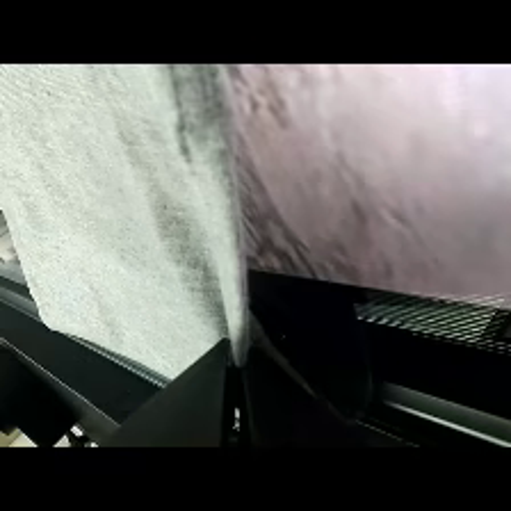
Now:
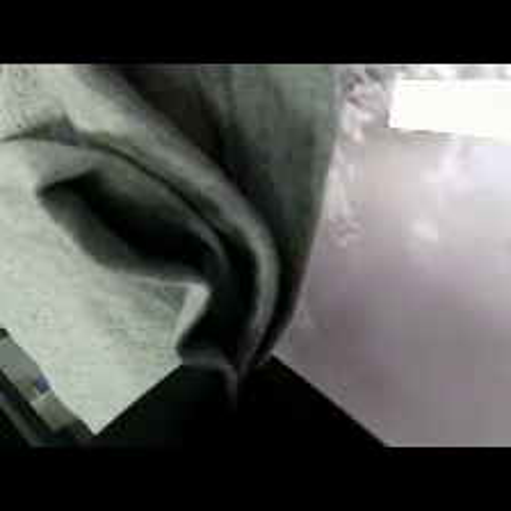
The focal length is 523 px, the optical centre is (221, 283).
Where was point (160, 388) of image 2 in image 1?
on the gripper
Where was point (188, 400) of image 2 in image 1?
on the gripper
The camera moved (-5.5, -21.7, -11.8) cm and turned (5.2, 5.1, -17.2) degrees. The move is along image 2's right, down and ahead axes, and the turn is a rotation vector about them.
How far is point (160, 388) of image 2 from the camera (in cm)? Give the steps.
Same point in image 1: it moves with the camera, so can't triangulate
Estimated depth ≈ 12.6 cm
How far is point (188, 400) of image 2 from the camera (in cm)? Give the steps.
Same point in image 1: it moves with the camera, so can't triangulate
Estimated depth ≈ 11.9 cm
